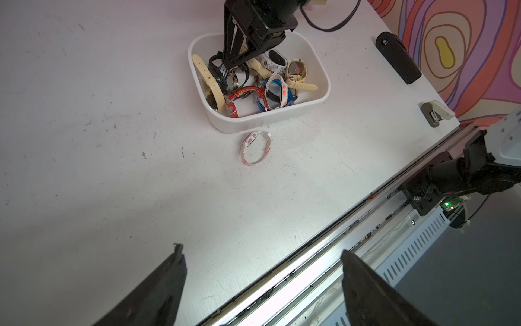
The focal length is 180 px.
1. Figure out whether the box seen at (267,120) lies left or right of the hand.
right
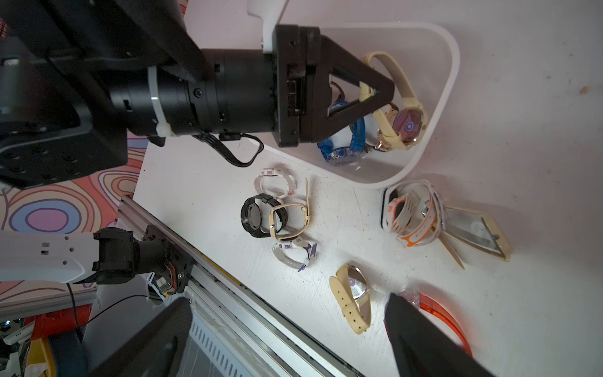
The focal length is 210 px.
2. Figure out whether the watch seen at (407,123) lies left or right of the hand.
right
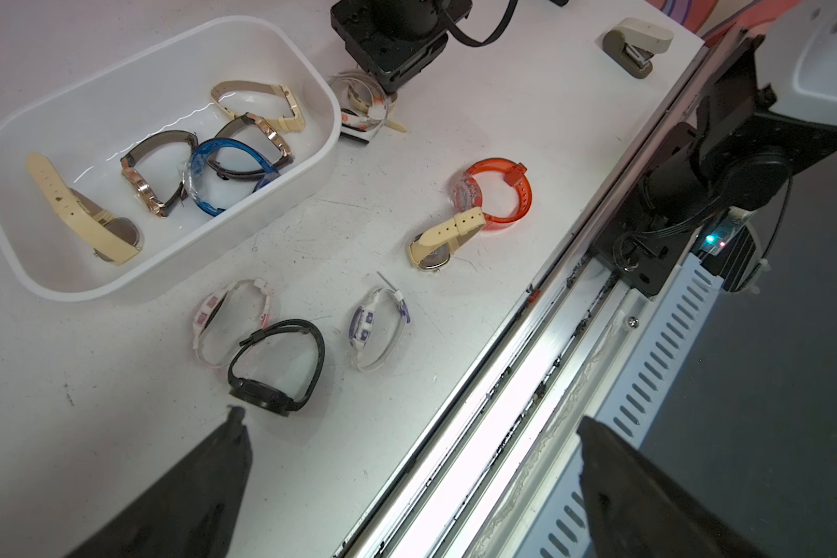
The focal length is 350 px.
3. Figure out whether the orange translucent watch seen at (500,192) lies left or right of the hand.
right
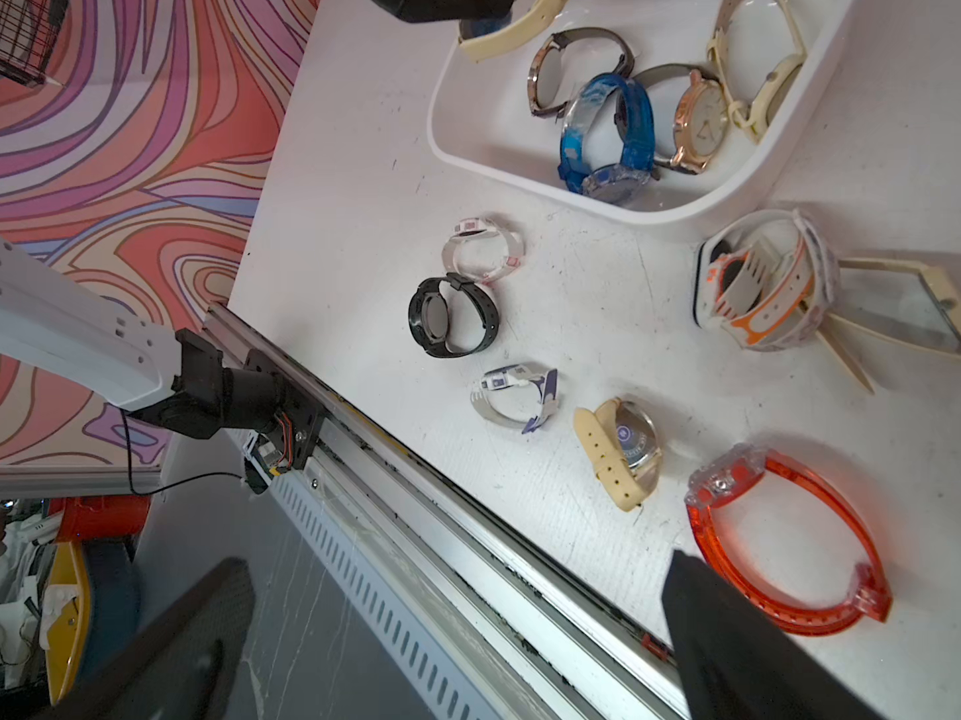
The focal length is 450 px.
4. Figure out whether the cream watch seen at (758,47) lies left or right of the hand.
right
